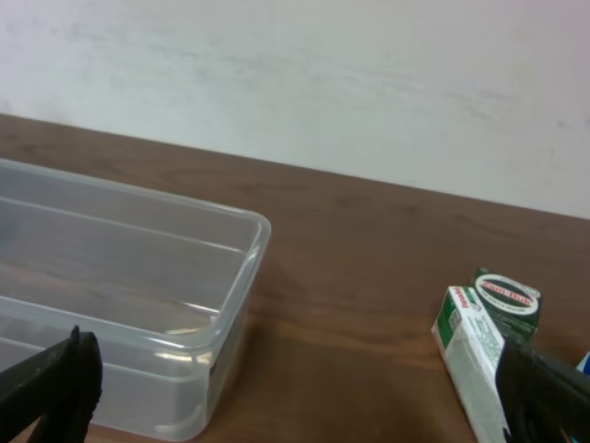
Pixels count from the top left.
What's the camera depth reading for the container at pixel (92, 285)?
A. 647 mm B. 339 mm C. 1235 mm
B
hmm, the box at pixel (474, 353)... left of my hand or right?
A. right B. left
A
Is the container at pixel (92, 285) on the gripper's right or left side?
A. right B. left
B
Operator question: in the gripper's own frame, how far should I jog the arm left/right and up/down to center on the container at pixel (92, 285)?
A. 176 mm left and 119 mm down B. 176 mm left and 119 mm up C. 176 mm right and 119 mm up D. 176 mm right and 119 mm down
A
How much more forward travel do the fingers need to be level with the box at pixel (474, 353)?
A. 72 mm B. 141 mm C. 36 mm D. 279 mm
B
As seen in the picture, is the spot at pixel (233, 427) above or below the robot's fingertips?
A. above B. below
B
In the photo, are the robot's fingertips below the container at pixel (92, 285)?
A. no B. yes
B
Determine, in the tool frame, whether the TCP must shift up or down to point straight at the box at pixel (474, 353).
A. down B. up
A
